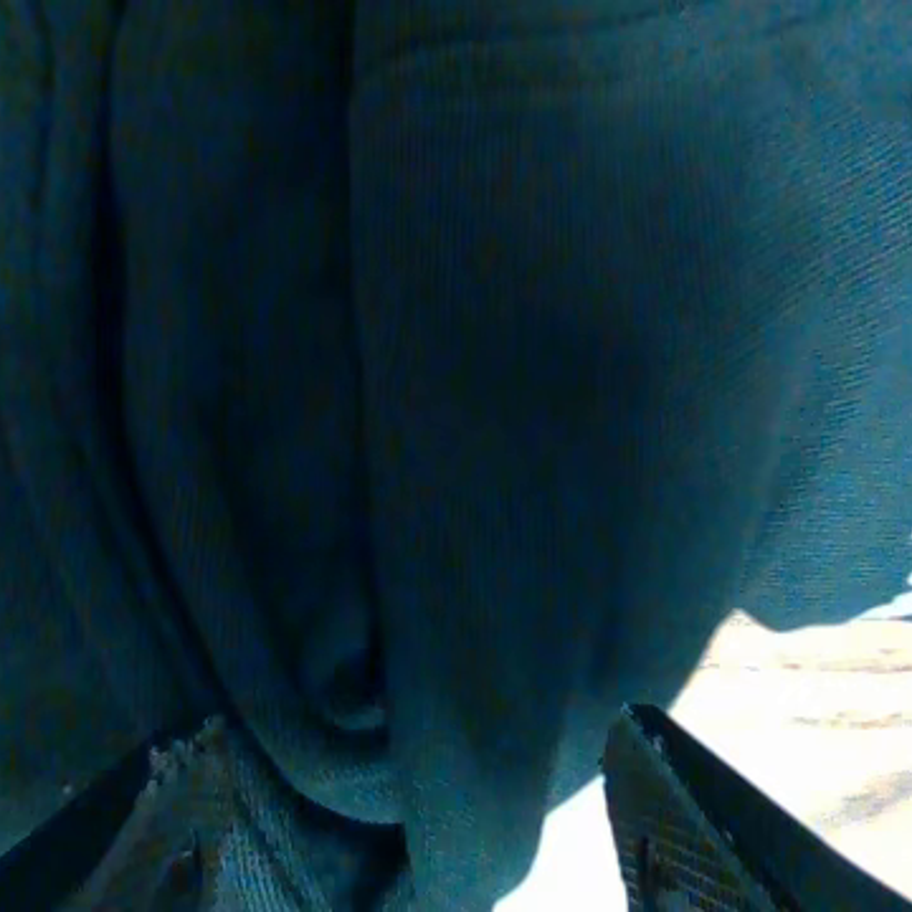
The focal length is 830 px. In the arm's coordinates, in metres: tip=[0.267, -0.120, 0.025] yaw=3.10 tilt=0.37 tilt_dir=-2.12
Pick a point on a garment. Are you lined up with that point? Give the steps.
Garment: at (267, 363)
Where the gripper would land: (398, 711)
Offset right in the picture ≈ -0.016 m
Offset up in the picture ≈ 0.044 m
Picture right, in the arm's axes = (cos(yaw), sin(yaw)) = (cos(3.10), sin(3.10)) = (-0.999, 0.042)
Picture up, in the arm's axes = (-sin(yaw), cos(yaw)) = (-0.042, -0.999)
Move = offset right × picture right + offset up × picture up = -0.016 × (-0.999, 0.042) + 0.044 × (-0.042, -0.999) = (0.014, -0.045) m
Goal = tip + move = (0.267, -0.120) + (0.014, -0.045) = (0.281, -0.165) m
Distance to move = √(0.014² + (-0.045)²) = 0.047 m
Lined up (within 0.02 m)? 0.047 ≥ 0.02, so no
